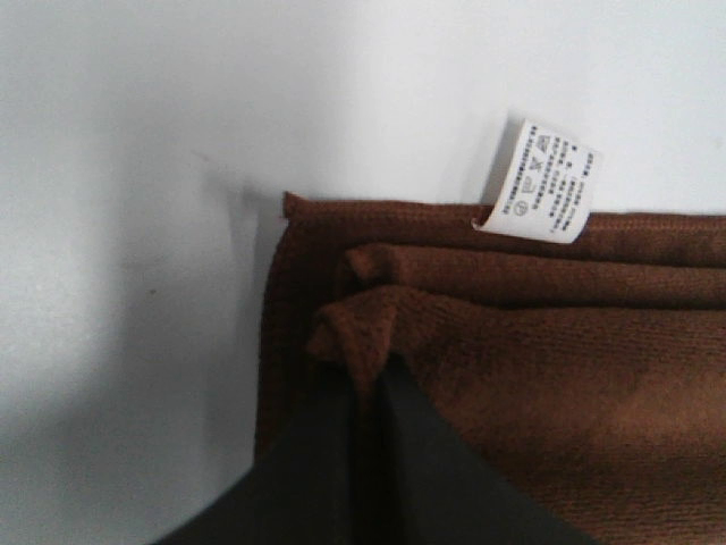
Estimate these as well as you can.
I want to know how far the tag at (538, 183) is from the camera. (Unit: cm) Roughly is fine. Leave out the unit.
14
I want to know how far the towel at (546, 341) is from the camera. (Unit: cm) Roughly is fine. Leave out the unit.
13
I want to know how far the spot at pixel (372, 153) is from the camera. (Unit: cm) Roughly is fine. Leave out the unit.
13
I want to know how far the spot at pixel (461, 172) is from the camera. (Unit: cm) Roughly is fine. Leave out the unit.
14
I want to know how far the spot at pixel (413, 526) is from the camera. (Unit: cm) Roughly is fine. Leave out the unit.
6
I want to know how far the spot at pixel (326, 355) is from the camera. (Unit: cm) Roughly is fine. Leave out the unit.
11
